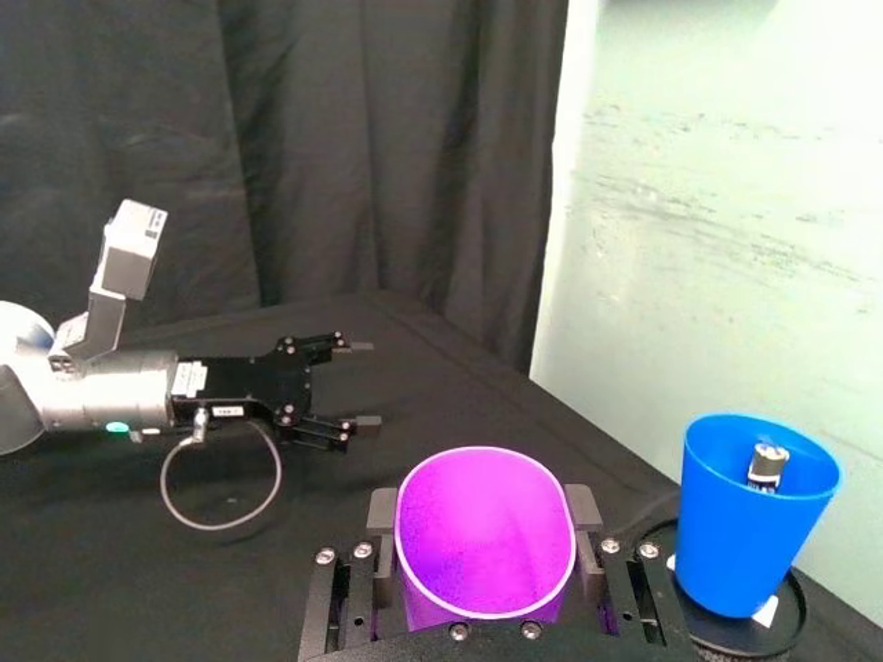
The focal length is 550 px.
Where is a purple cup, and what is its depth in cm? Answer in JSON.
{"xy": [486, 541], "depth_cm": 17.3}
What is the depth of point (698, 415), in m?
0.806
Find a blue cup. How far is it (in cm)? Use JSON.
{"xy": [742, 534], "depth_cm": 23.1}
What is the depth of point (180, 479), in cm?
47.9
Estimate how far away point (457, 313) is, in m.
1.001
